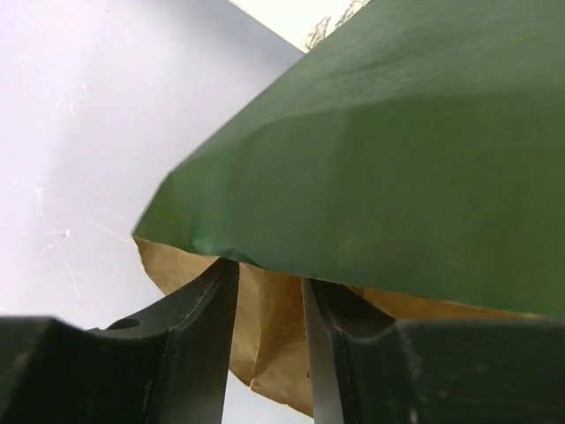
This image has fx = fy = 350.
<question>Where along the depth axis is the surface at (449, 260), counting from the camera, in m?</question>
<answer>0.084 m.</answer>
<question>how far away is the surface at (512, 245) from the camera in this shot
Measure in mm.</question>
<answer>79 mm.</answer>
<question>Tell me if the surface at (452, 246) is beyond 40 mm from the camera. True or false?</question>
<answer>True.</answer>
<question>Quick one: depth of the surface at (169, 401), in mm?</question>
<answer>64 mm.</answer>
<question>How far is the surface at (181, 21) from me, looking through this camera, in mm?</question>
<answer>338 mm.</answer>
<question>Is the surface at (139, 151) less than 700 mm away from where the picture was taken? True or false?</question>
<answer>True.</answer>
